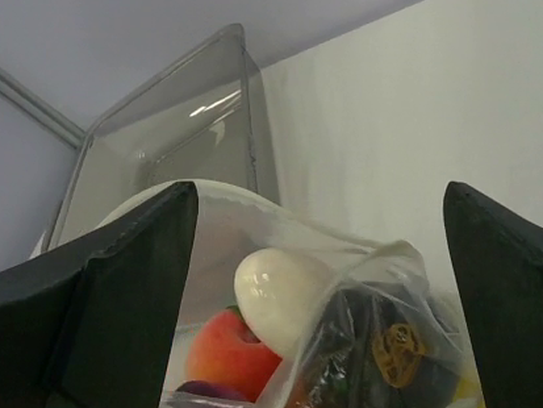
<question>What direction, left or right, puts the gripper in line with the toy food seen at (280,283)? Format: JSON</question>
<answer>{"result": "left"}</answer>
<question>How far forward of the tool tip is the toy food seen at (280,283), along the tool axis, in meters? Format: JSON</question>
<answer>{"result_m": 0.020}</answer>
